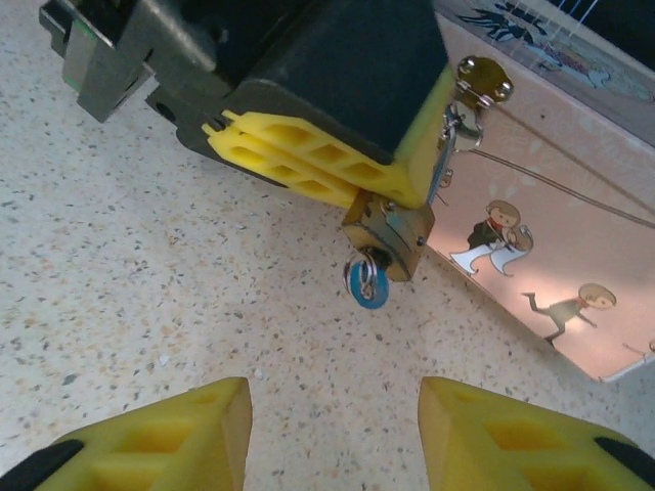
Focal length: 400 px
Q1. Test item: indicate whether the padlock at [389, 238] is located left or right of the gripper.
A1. Right

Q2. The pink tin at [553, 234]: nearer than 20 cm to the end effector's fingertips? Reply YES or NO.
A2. YES

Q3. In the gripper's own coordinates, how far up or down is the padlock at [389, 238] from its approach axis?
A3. 2 cm up

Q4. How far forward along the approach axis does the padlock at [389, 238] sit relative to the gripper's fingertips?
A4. 4 cm

